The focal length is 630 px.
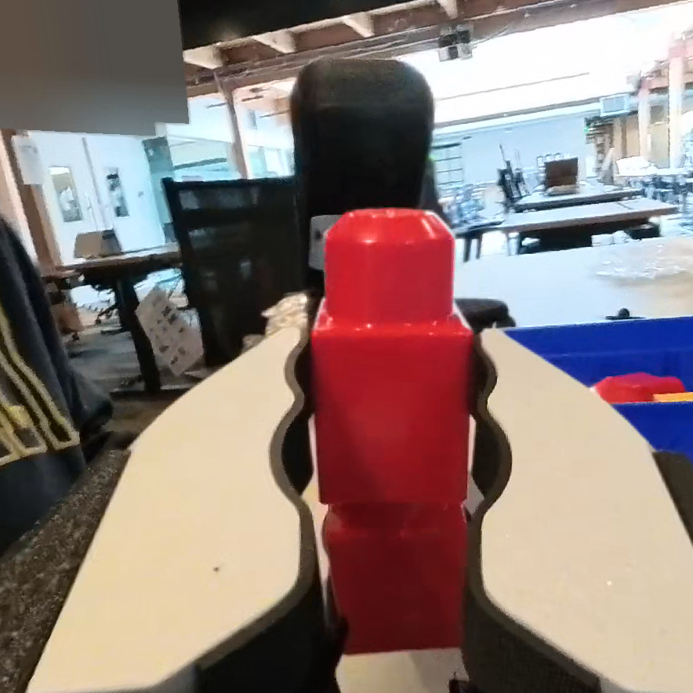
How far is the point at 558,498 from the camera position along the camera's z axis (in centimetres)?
8.1

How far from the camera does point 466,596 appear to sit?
0.237ft

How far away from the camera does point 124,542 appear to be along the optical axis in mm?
78

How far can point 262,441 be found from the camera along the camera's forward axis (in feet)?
0.308

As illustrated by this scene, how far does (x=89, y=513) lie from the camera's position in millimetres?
83

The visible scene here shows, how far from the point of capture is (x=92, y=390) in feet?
1.308
